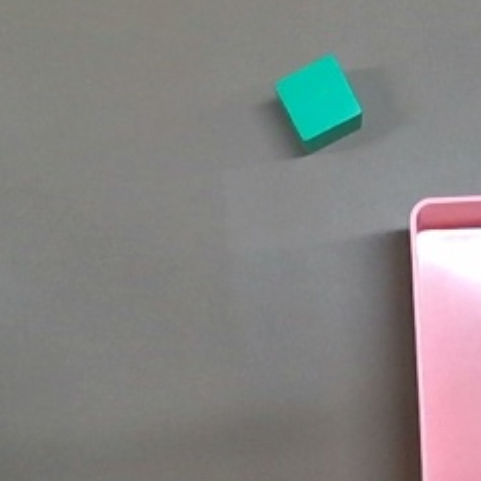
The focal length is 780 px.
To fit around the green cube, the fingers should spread 5.0 cm.
